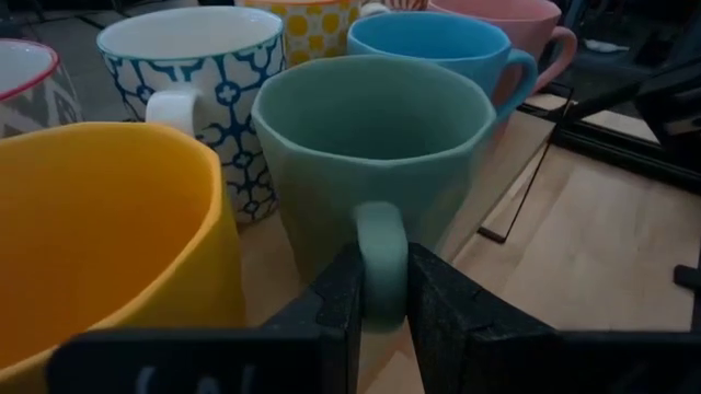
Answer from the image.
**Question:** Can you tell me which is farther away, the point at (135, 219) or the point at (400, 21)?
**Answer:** point at (400, 21)

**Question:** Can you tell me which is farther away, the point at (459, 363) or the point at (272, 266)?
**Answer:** point at (272, 266)

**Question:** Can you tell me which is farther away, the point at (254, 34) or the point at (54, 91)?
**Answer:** point at (254, 34)

